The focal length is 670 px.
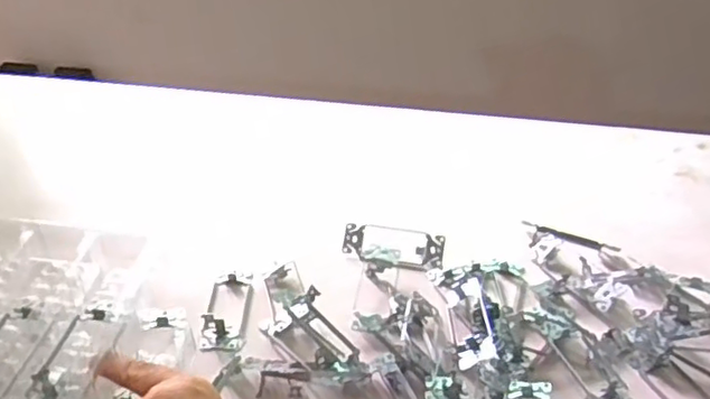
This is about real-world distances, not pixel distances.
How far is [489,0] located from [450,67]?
0.224 meters

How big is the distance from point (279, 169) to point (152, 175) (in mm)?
161

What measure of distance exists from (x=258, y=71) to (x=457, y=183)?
43.75 inches

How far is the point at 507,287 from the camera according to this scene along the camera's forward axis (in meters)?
0.676

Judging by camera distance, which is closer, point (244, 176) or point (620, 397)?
point (620, 397)

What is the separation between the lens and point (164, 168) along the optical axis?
2.841ft

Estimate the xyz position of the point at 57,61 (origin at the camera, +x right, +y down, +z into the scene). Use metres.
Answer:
(-0.775, -0.361, 1.749)

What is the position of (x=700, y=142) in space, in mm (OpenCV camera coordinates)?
(459, -75, 890)

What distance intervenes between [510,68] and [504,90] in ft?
0.213

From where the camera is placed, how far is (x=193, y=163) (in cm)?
89.0

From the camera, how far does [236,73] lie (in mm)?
1780

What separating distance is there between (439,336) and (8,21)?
152.8 cm

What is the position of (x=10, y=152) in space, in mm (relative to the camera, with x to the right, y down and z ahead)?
(-443, -60, 862)

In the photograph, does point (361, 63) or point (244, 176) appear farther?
point (361, 63)

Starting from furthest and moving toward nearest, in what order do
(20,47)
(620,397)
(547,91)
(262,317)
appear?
(547,91) → (20,47) → (262,317) → (620,397)

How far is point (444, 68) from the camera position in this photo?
1.922 meters

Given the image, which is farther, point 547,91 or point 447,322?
point 547,91

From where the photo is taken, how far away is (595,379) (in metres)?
0.585

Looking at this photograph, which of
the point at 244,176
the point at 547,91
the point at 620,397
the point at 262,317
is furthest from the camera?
the point at 547,91

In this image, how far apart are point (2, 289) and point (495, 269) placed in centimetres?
44.8

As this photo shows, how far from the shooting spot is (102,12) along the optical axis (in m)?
1.693

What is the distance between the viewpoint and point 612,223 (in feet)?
2.396

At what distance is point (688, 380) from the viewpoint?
58.9 cm
